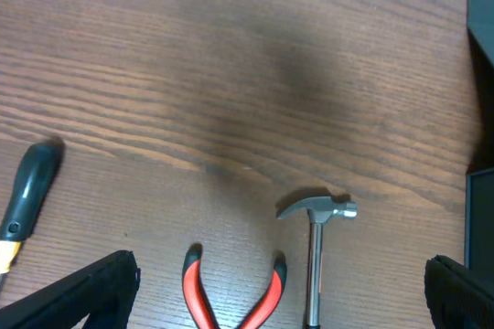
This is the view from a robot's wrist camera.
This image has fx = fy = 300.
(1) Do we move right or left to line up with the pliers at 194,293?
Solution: Left, judging by the image.
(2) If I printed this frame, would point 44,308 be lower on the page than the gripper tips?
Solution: Yes.
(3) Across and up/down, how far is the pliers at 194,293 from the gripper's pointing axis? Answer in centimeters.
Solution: To line the gripper up with the pliers at 194,293 in its own frame, it should move 6.7 cm to the left and 11.7 cm down.
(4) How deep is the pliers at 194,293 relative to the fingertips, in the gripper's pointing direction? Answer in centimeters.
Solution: That'd be 8.9 cm.
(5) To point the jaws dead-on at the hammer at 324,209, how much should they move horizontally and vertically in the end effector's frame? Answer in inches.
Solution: Move the gripper 1.4 in to the right and 2.8 in down.
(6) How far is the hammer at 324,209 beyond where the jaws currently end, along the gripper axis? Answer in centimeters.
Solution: I'd say 13.8 cm.
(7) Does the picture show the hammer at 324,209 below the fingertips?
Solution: No.
